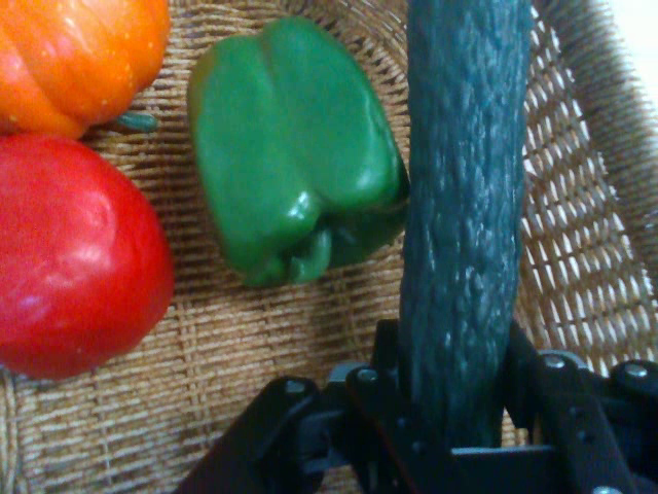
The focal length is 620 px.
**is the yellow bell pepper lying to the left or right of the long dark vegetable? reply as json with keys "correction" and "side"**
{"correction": "the bell pepper is green, not yellow", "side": "left"}

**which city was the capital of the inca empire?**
cusco

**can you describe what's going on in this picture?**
a black gripper is around a long dark green cucumber over a woven basket. a green bell pepper sits beside it, with a shiny red tomato and an orange pumpkin-like vegetable on the left.

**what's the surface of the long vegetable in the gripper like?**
bumpy and wrinkled

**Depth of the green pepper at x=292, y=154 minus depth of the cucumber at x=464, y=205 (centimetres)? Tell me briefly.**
The gap is 4.8 centimeters.

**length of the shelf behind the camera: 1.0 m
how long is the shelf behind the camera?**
the shelf behind the camera is 1.0 m long.

